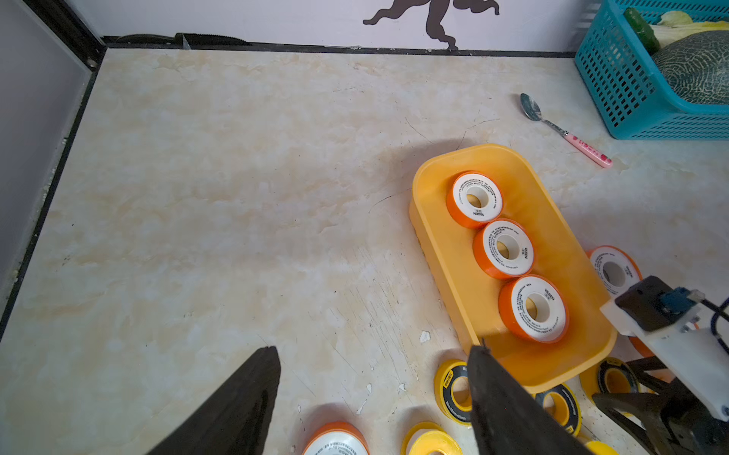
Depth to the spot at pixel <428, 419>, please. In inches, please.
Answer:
10.5
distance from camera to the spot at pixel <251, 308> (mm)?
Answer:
289
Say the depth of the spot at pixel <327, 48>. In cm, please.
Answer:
46.1
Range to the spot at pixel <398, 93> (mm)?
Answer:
427
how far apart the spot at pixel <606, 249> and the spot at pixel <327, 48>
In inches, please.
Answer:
20.4
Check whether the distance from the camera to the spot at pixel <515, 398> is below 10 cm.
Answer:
Yes.
